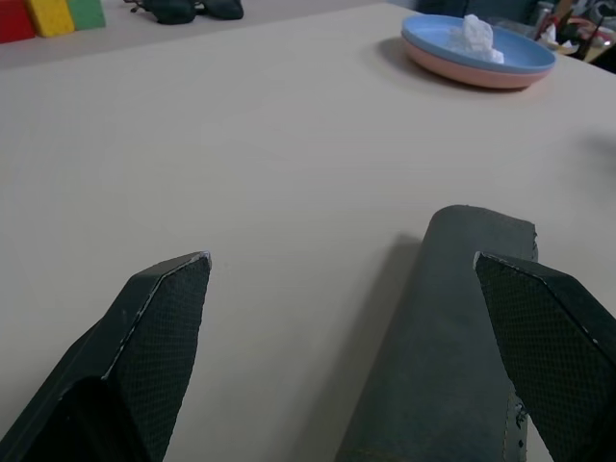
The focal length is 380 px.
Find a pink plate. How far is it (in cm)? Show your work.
Pixel: (479, 77)
Edges: (408, 55), (534, 82)
Size in the image = √((534 - 408)² + (82 - 55)²) = 129 px
Actual size ≈ 14.4 cm
Depth = focal length · actual size / size in the image = 380 · 14.4 / 129 = 42.4 cm
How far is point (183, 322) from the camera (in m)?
0.081
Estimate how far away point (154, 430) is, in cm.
6.5
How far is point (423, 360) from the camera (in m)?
0.136
